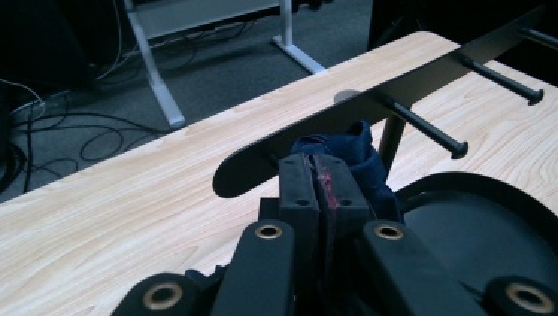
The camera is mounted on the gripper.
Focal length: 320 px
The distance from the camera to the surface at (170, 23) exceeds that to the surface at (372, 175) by 1298 millimetres.
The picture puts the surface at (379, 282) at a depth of 60 millimetres.
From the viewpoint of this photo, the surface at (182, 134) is 417 millimetres away.
